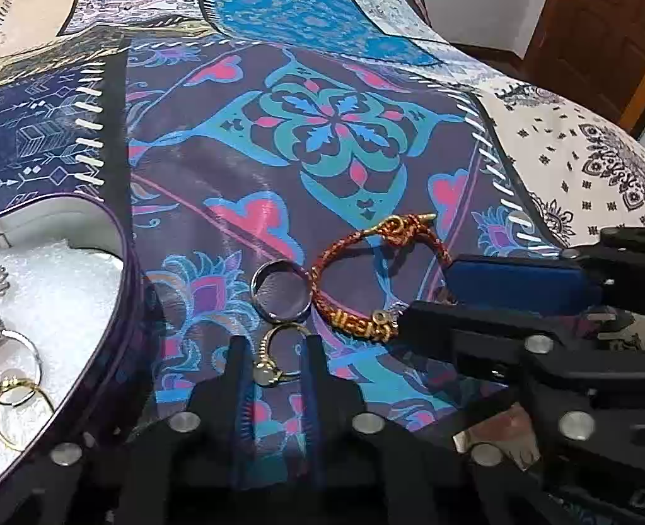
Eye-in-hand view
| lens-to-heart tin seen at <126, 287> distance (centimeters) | 8.8 |
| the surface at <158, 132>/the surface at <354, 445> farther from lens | surface at <158, 132> |
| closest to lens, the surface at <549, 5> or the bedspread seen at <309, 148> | bedspread seen at <309, 148> |
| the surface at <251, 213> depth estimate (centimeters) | 14.4 |
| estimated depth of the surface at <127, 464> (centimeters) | 6.1 |
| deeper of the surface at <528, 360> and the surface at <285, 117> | surface at <285, 117> |
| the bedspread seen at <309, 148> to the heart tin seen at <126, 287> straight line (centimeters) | 9.8 |
